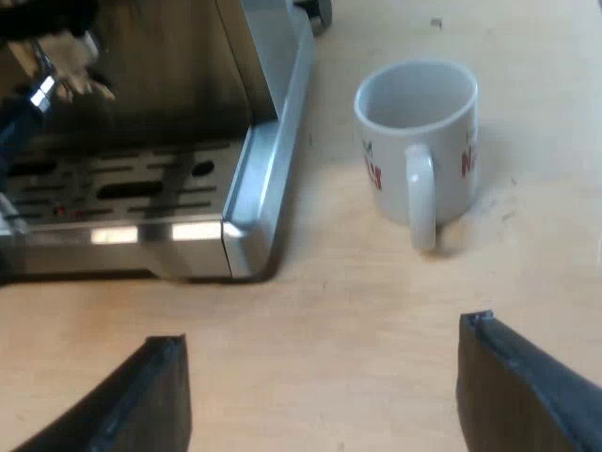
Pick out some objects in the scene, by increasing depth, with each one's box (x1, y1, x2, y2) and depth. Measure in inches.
1. white mug: [355, 60, 479, 250]; 17.6 in
2. silver espresso machine: [0, 0, 331, 280]; 18.1 in

